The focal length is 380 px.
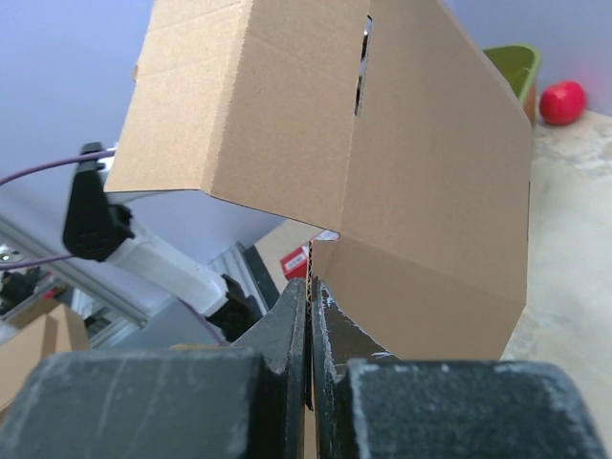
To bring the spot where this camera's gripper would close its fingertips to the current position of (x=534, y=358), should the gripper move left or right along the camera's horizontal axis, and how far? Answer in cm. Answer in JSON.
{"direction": "right", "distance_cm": 2.1}

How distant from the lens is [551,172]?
26.30 inches

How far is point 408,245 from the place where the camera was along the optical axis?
18.8cm

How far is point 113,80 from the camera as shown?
67.8 cm

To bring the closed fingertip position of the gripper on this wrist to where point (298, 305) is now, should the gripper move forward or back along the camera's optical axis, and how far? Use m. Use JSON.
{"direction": "back", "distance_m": 0.043}

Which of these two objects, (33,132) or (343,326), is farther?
(33,132)

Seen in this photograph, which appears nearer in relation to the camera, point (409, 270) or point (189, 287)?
point (409, 270)

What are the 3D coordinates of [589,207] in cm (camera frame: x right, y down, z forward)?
(44.1, -4.4, 59.4)

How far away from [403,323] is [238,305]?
0.48 meters

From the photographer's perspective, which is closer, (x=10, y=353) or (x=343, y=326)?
(x=343, y=326)

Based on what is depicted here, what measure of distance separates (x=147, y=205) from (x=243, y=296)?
33.2 centimetres

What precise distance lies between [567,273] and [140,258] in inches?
24.32

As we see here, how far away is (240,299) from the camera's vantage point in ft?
2.13

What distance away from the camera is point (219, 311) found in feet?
2.04

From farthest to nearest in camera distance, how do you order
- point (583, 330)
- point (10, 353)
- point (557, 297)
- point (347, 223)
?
1. point (10, 353)
2. point (557, 297)
3. point (583, 330)
4. point (347, 223)

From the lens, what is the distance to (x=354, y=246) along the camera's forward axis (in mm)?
161

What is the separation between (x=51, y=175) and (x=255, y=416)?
2.822ft

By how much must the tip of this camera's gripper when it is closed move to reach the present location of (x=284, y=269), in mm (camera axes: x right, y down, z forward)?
(-58, 51, 620)

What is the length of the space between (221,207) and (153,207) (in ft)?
0.49

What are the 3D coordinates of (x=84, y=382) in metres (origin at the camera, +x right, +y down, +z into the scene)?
(-0.020, 0.013, 0.032)

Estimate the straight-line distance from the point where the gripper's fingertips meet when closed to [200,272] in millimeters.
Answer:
481

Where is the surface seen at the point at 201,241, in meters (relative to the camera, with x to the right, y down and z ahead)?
(-0.275, 0.015, 0.922)

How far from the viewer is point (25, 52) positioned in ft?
2.00

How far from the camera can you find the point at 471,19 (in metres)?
0.84

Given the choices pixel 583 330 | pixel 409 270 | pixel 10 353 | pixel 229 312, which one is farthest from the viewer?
pixel 10 353

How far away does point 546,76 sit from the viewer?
0.76m

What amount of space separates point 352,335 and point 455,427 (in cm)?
5.7
